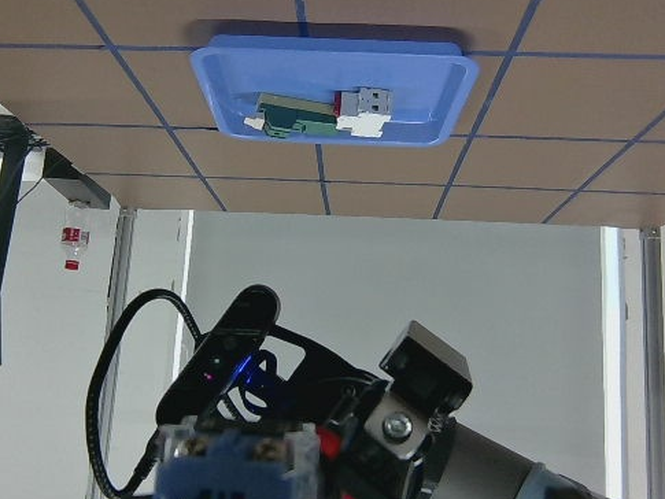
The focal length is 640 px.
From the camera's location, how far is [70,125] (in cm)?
101.7

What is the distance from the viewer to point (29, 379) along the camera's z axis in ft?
8.256

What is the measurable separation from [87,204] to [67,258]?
0.440 ft

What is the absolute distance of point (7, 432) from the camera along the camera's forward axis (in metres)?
2.487

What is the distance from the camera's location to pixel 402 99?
87.9 centimetres

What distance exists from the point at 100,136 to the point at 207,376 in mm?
843

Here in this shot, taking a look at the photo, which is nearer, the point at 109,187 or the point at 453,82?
the point at 453,82

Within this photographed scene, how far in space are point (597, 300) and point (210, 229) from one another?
1519 millimetres

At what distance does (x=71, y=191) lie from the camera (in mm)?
1403

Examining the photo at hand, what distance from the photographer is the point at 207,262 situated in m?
2.548

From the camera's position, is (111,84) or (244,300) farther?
(111,84)

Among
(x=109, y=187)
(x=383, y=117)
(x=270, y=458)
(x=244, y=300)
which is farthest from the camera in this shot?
(x=109, y=187)

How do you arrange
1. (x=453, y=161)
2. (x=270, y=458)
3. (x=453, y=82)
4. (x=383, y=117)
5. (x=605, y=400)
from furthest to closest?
(x=605, y=400), (x=453, y=161), (x=383, y=117), (x=453, y=82), (x=270, y=458)

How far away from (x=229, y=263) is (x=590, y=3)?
2017mm

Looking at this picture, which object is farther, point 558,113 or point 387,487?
point 558,113

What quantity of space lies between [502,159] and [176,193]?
0.672 metres

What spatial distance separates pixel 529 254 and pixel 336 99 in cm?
178.9

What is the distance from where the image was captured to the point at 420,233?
251.5cm

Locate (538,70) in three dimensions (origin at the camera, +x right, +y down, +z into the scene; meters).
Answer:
(0.248, -0.216, 0.795)

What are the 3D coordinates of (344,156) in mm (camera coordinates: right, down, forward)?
(20, -157, 1093)

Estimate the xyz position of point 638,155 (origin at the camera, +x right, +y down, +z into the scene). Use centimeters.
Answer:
(48.0, -14.7, 103.5)

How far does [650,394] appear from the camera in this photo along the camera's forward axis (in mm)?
1370

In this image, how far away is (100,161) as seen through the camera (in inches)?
46.05
